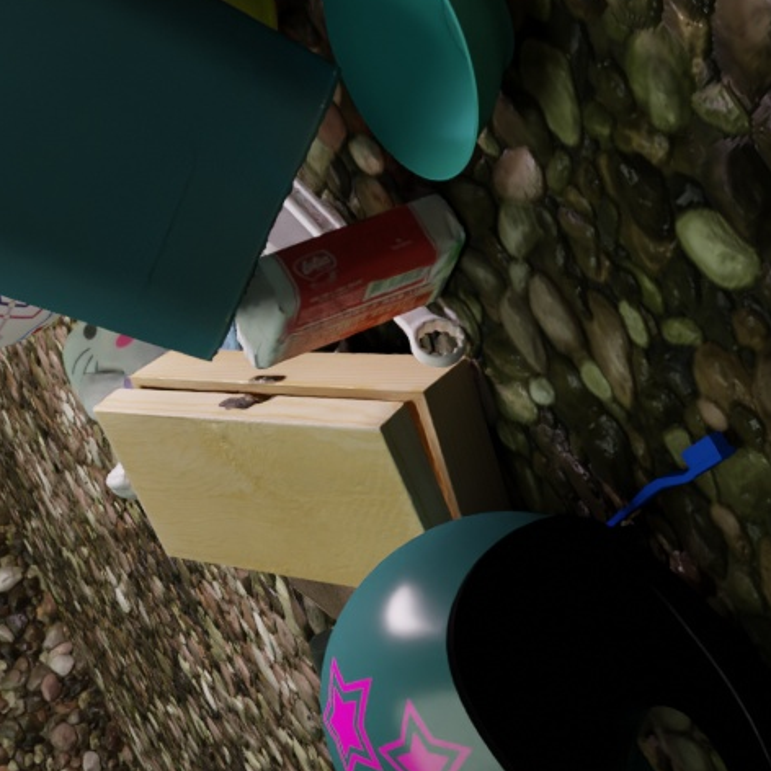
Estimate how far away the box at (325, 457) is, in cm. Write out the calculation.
Endpoints: (114, 457), (497, 457)
Real size ≈ 23.2 cm
Size in pixels = 497 - 114 = 383 px
Focal length ≈ 1500 px
Depth = focal length * real size / size in pixels = 1500 * 23.2 / 383 = 90.9 cm
